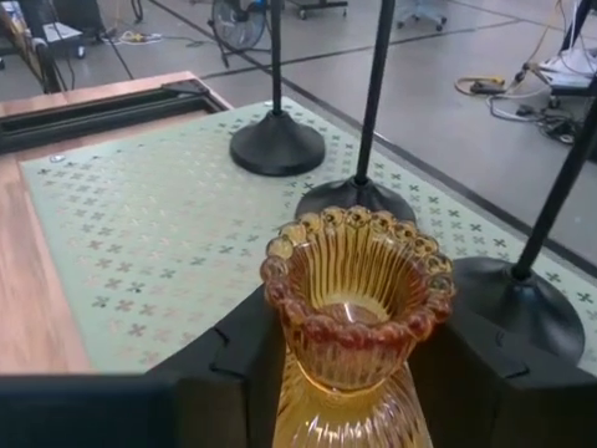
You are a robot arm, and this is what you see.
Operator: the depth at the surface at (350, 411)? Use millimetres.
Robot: About 99 mm
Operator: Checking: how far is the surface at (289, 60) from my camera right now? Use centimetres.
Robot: About 320.4 cm
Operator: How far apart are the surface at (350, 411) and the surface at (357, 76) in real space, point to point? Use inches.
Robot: About 124.8 in
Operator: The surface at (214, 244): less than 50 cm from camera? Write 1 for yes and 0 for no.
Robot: 1
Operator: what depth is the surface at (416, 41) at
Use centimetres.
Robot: About 373.6 cm
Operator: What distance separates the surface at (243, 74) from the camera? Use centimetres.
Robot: About 294.8 cm
